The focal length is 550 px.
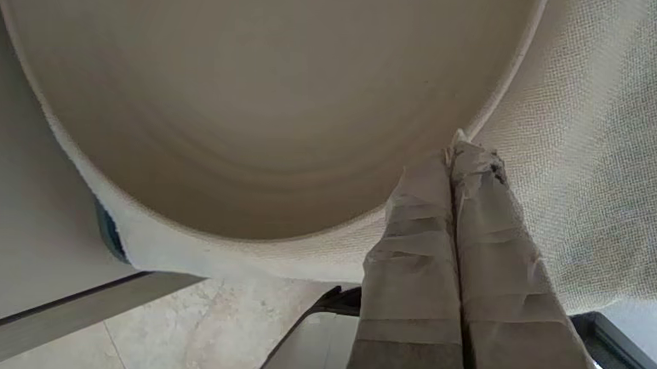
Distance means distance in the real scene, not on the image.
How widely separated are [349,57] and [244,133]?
0.046 metres

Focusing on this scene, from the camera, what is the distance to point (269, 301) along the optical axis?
87.9cm

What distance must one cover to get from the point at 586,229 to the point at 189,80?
0.142 m

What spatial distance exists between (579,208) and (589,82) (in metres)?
0.036

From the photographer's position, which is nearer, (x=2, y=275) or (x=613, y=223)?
(x=613, y=223)

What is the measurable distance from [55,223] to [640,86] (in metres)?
0.249

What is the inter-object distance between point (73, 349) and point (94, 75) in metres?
1.149

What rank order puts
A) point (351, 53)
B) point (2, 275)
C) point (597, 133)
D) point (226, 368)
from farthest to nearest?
point (226, 368)
point (2, 275)
point (351, 53)
point (597, 133)

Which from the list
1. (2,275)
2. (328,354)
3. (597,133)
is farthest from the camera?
(328,354)

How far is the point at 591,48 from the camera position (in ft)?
0.430

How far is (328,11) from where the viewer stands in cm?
17.4

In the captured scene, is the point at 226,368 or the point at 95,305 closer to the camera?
the point at 95,305

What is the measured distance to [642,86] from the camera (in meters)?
0.128

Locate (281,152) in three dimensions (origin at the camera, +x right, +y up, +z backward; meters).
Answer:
(-0.015, 0.011, -0.188)

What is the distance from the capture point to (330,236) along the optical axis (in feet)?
0.555

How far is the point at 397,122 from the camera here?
0.539ft

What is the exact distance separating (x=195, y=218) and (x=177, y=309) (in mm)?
871

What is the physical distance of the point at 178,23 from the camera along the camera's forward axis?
0.200 metres

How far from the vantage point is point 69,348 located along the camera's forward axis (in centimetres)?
120.6

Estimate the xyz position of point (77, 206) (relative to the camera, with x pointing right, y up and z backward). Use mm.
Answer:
(-117, -10, -276)

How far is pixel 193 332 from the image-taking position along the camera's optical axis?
3.220 feet

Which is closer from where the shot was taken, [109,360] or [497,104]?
[497,104]

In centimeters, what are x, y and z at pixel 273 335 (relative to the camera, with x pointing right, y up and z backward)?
(-8.3, -24.0, -88.4)
